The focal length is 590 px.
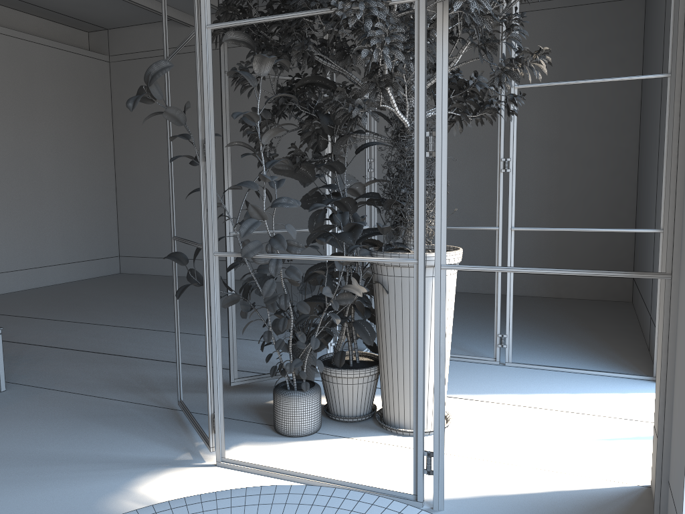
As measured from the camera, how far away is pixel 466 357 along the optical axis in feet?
16.6

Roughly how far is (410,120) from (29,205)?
25.1 feet

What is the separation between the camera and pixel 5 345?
5752 mm

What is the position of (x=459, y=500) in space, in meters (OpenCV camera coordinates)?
(0.55, 1.14, 2.78)

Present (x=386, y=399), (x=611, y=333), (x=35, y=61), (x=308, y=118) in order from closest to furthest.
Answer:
(x=386, y=399)
(x=308, y=118)
(x=611, y=333)
(x=35, y=61)

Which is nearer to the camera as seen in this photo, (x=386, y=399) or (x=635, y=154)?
(x=386, y=399)

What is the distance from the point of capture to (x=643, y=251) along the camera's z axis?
6306 mm

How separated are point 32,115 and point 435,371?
8702 millimetres

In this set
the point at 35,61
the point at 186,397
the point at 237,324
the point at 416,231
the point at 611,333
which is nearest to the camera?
the point at 416,231

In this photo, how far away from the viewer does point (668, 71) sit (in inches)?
168

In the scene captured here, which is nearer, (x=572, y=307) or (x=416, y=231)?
(x=416, y=231)

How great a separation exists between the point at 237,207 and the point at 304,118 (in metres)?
1.87

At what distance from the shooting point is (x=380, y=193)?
880 cm

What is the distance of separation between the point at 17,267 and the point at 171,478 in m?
7.23

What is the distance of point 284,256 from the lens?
287cm

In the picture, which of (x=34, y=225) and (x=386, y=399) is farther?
(x=34, y=225)

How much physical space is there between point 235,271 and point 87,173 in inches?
121

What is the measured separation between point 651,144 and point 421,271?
4296mm

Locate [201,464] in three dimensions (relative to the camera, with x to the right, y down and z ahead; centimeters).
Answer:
(-75, 111, 318)

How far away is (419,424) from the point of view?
2.68 metres

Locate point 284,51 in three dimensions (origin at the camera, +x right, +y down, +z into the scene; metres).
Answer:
(-0.38, -1.36, 3.94)

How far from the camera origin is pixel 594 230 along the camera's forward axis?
179 inches

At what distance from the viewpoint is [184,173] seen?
33.2 feet
